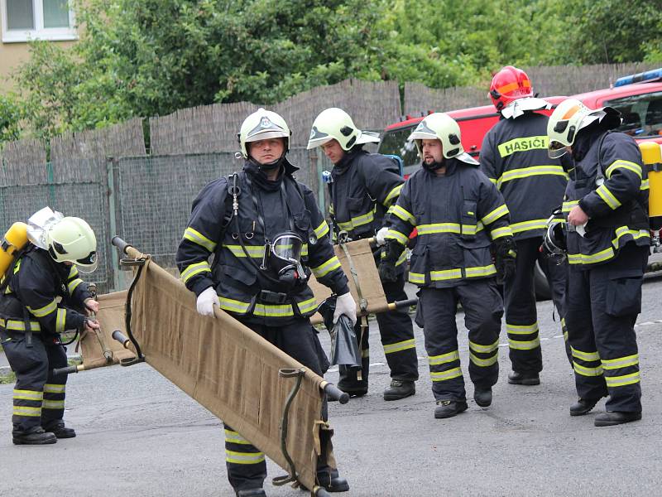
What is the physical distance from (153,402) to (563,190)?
394 cm

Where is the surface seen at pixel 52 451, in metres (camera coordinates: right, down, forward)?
(-1.83, 1.34, 12.88)

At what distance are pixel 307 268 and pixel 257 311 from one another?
2.21 feet

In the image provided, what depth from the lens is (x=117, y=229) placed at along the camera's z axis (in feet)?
82.6

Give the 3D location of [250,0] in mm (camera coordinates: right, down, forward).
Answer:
(-1223, -3757, 29679)

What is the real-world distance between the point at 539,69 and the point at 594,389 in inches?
730

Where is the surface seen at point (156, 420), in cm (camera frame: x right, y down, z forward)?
(-129, 128, 1454)

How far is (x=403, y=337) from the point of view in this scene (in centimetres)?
1476

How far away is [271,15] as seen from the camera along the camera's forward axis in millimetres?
29429

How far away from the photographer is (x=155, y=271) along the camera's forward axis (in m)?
10.2

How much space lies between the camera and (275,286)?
10209 millimetres

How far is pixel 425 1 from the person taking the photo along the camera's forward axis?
49.0 meters

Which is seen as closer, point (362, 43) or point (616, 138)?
point (616, 138)

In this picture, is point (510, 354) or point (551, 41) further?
point (551, 41)

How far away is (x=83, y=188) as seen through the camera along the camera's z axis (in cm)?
2496

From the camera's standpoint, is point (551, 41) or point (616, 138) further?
point (551, 41)

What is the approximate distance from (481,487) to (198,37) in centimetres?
1915

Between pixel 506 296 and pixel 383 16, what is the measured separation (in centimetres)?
1808

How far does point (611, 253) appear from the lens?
11.6 m

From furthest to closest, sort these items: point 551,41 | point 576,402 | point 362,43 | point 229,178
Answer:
point 551,41, point 362,43, point 576,402, point 229,178

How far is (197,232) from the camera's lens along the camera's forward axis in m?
10.1

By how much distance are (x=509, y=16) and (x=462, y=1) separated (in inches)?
47.7

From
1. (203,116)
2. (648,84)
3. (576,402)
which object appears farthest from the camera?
(203,116)
